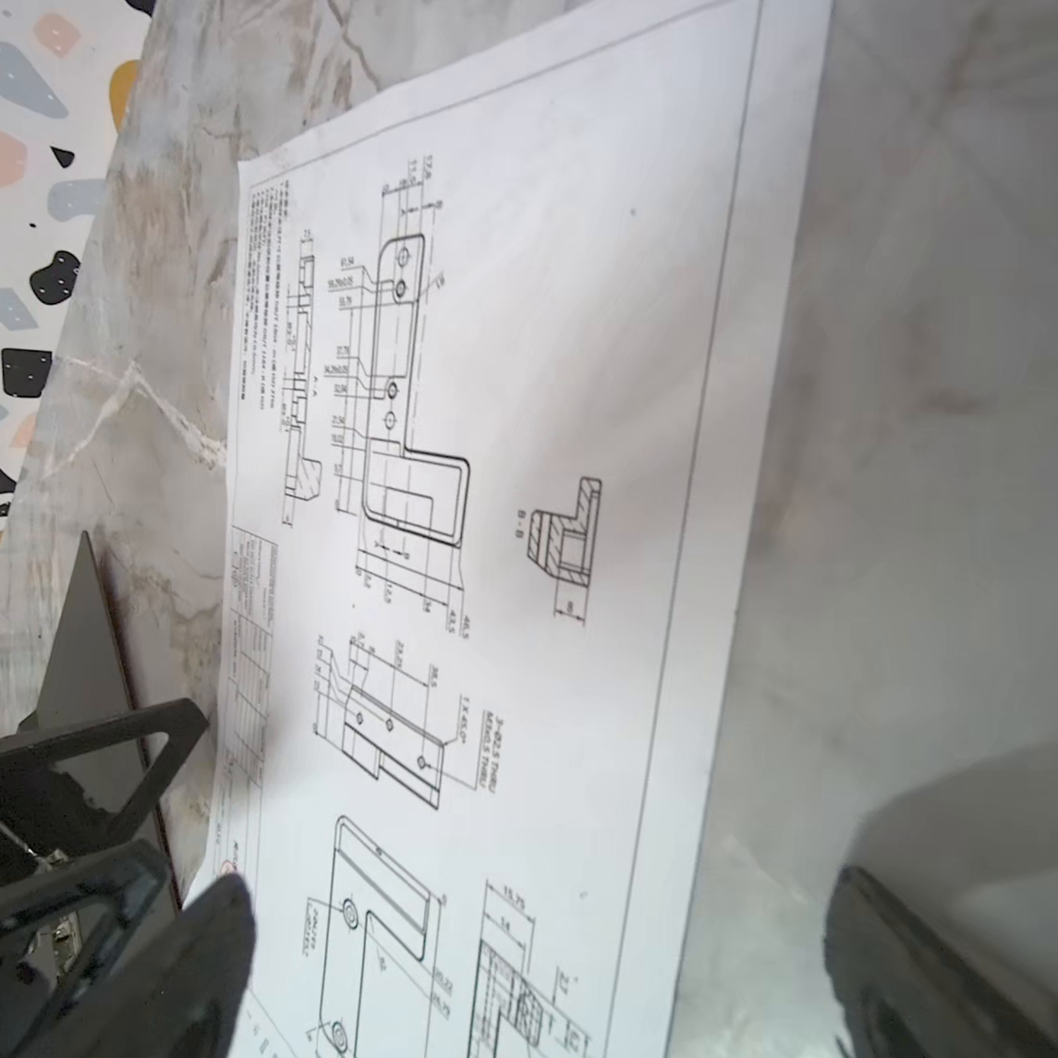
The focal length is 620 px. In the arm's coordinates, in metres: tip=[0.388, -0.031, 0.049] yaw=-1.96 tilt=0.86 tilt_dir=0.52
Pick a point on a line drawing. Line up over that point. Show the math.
Line drawing: at (532, 431)
Going straight down, the gripper lands at: (652, 832)
Error right in the image ≈ -0.028 m
Error up in the image ≈ 0.075 m
Image right, in the arm's axes = (cos(yaw), sin(yaw)) = (cos(-1.96), sin(-1.96)) = (-0.379, -0.925)
Image up, in the arm's axes = (-sin(yaw), cos(yaw)) = (0.925, -0.379)
Move = error right × image right + error up × image up = -0.028 × (-0.379, -0.925) + 0.075 × (0.925, -0.379) = (0.080, -0.003) m
Goal = tip + move = (0.388, -0.031) + (0.080, -0.003) = (0.468, -0.034) m
Length of the move = √(0.080² + (-0.003)²) = 0.080 m
Lined up before the move (within 0.02 m)? 0.080 ≥ 0.02, so no
